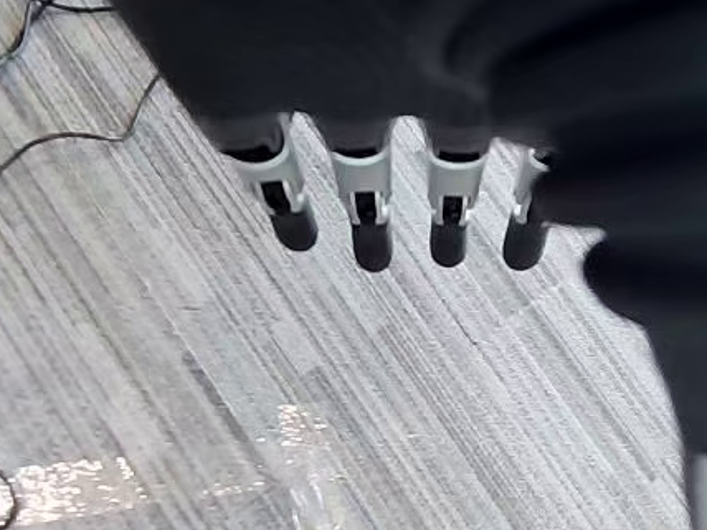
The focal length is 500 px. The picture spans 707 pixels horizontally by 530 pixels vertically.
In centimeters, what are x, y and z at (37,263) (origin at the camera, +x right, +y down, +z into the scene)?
(-35.0, 0.3, 62.4)

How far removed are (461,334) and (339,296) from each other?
0.183 m

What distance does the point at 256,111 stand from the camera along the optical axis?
0.266 feet

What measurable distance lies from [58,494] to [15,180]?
14.17 inches

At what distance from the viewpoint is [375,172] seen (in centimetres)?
15.6

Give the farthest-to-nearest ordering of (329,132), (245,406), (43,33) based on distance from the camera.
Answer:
(43,33) → (245,406) → (329,132)

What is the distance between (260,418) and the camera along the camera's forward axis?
1.965 ft

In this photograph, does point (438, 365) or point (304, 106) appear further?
point (438, 365)

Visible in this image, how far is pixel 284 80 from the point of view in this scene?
7.3cm

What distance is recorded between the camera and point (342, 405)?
2.045 feet

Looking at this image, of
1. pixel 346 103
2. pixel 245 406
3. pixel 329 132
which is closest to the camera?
pixel 346 103

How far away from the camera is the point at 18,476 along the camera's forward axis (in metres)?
0.540

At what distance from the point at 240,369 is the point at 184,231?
0.187m

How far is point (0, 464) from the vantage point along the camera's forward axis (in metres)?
0.542

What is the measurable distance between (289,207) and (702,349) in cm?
12.6

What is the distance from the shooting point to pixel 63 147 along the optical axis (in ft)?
2.236

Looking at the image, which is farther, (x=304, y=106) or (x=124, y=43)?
(x=124, y=43)

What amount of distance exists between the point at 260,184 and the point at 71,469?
54.6 cm

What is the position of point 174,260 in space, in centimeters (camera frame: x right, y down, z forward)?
(-21.5, -0.2, 65.3)

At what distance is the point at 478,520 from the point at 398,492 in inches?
4.52

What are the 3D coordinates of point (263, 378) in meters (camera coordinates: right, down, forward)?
(-0.109, 0.141, 0.618)

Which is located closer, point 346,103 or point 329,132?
point 346,103

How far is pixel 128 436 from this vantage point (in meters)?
0.569
